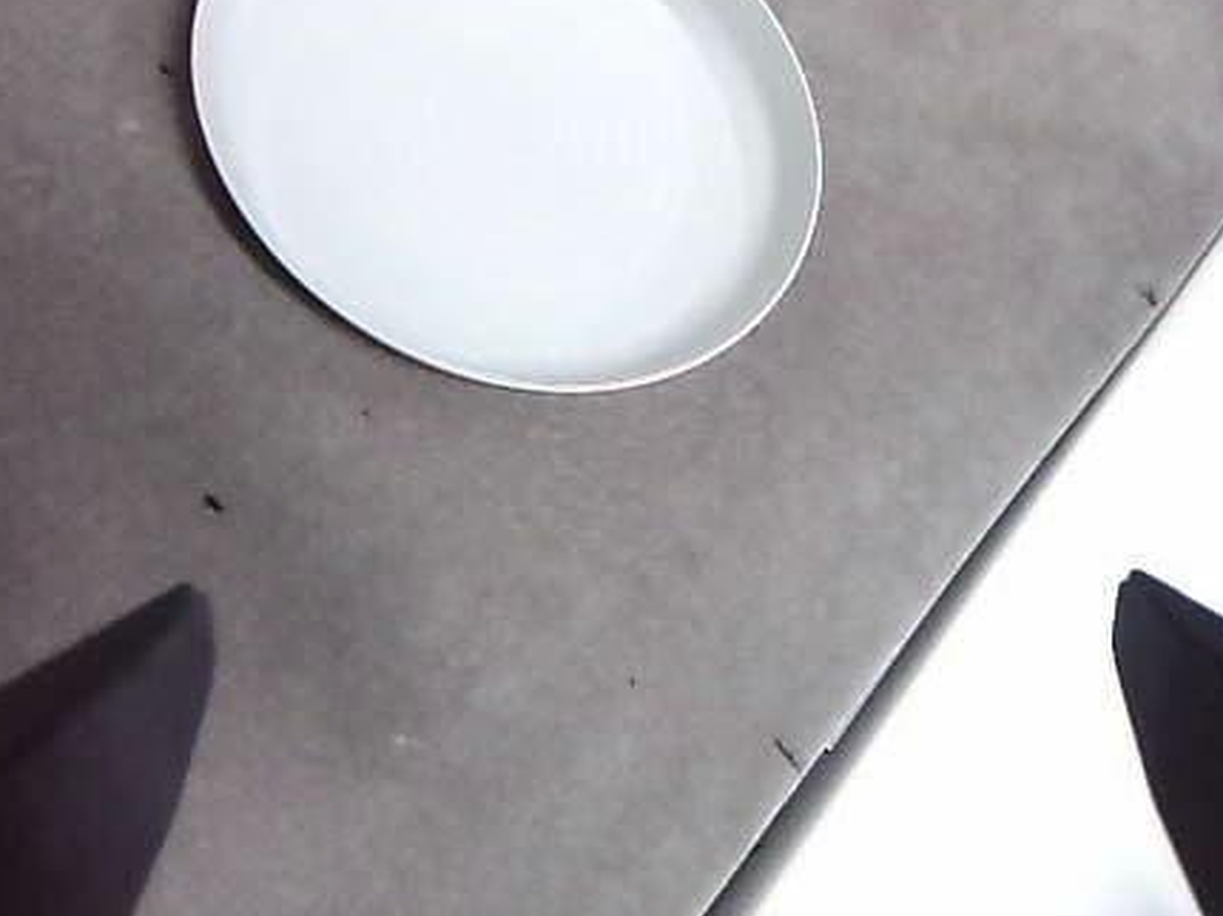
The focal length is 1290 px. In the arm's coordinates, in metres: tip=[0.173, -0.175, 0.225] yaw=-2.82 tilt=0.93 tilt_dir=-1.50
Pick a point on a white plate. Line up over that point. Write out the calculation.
White plate: at (507, 103)
Where the gripper would land: (383, 881)
Gap right in the image ≈ 0.010 m
Gap up in the image ≈ 0.212 m
Image right, in the arm's axes = (cos(yaw), sin(yaw)) = (cos(-2.82), sin(-2.82)) = (-0.949, -0.316)
Image up, in the arm's axes = (-sin(yaw), cos(yaw)) = (0.316, -0.949)
Move = gap right · image right + gap up · image up = 0.010 · (-0.949, -0.316) + 0.212 · (0.316, -0.949) = (0.058, -0.204) m
Goal = tip + move = (0.173, -0.175) + (0.058, -0.204) = (0.231, -0.379) m
Length of the move = √(0.058² + (-0.204)²) = 0.212 m
Lined up before moving (within 0.02 m)? 0.212 ≥ 0.02, so no
